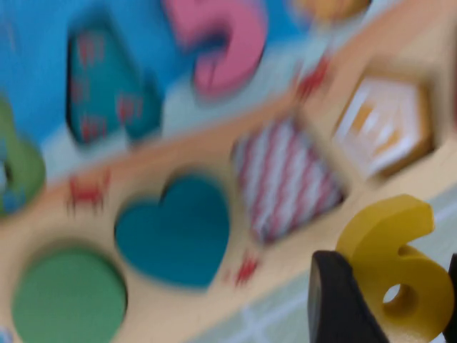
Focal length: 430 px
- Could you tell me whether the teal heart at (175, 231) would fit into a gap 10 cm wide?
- Yes.
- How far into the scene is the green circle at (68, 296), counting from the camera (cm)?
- The green circle at (68, 296) sits about 15.4 cm away.
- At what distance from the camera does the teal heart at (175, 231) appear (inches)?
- The depth is 6.3 in.
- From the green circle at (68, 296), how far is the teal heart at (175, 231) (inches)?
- Straight line: 1.7 in.
